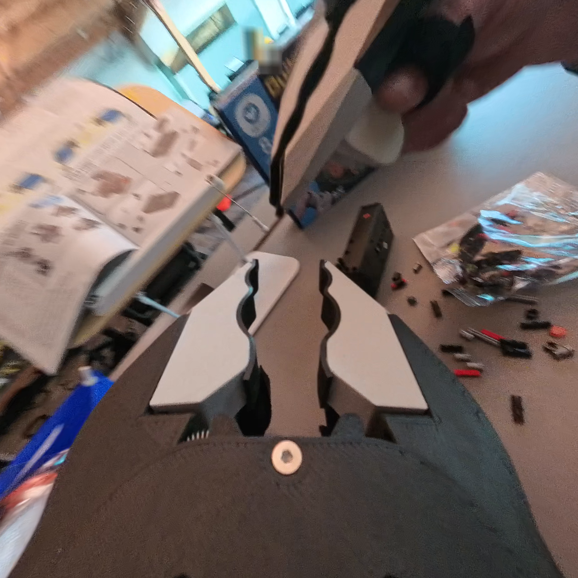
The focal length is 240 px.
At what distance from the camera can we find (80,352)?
2.380 m

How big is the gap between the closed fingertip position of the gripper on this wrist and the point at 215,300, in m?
0.063

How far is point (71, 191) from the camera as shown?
30.0 cm

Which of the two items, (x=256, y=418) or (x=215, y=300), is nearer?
(x=215, y=300)

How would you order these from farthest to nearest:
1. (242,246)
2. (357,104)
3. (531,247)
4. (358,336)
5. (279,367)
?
(242,246)
(279,367)
(531,247)
(357,104)
(358,336)

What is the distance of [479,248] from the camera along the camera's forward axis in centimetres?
22.9

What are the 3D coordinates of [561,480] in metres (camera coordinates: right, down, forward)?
(0.155, 0.109, 0.138)

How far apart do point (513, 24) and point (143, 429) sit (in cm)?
23.8

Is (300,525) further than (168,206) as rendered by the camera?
No

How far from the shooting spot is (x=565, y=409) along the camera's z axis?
152 millimetres

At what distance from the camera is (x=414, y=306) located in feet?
0.806

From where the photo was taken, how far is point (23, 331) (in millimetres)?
263

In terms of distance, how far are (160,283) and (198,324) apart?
1469mm

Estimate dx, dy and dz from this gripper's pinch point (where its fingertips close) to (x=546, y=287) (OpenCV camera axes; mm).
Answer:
(207, 14, 43)

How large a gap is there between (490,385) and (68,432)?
50.5cm

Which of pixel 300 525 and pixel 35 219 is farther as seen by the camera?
pixel 35 219

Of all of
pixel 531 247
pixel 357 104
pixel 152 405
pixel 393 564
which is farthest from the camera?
pixel 531 247

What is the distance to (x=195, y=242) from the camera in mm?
3213

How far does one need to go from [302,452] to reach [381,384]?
0.097ft

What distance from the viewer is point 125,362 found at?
544 millimetres

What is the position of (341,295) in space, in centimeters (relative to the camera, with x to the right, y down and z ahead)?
(2.2, 0.3, 10.3)

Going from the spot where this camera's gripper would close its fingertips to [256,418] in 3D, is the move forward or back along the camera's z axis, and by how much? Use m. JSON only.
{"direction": "forward", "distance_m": 0.109}

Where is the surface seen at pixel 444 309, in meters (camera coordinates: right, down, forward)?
(0.146, 0.020, 0.228)

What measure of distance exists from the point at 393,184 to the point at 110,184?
1.307 ft

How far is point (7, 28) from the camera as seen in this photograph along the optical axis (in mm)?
3904

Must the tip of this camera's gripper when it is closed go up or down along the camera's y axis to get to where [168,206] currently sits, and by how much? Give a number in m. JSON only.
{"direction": "up", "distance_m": 0.085}

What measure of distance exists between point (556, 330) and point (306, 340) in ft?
0.699
